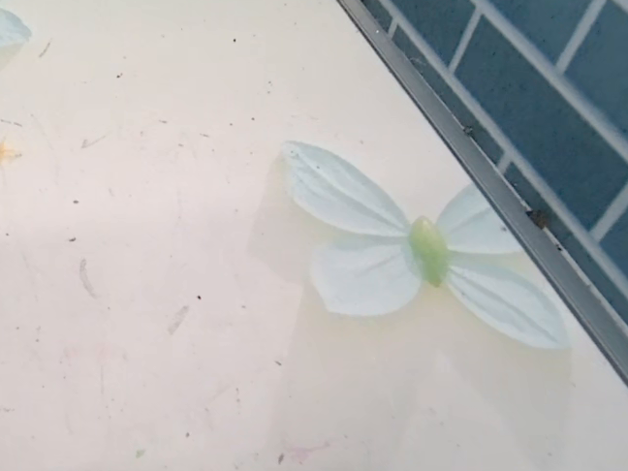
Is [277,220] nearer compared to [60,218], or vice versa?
[60,218]

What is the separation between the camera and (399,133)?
0.999ft

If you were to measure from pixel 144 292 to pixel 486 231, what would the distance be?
13.4cm

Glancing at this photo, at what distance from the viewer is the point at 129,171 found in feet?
0.798

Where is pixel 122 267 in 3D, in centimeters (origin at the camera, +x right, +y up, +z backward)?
(-6.4, -1.0, -21.1)

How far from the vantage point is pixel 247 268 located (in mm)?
228

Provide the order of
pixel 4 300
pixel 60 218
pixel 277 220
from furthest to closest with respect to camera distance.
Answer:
pixel 277 220
pixel 60 218
pixel 4 300

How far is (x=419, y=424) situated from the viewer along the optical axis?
207mm

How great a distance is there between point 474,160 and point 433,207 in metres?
0.101

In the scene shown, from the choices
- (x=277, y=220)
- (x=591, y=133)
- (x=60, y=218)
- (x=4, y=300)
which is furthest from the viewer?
(x=591, y=133)

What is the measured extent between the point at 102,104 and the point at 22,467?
15.5 centimetres

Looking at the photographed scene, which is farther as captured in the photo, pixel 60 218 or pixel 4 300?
pixel 60 218

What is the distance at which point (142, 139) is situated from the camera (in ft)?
0.846

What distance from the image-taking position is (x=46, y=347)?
0.181 metres

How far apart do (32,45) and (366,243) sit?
0.548 feet

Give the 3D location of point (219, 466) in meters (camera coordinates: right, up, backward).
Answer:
(-0.026, -0.059, -0.175)

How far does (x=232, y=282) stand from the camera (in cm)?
22.2

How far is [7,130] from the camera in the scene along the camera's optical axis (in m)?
0.239

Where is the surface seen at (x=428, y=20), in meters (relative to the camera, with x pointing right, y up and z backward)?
(0.059, 0.115, -0.431)

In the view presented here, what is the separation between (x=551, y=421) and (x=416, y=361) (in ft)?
0.136

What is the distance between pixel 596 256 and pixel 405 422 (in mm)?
174

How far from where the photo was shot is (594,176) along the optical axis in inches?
13.49
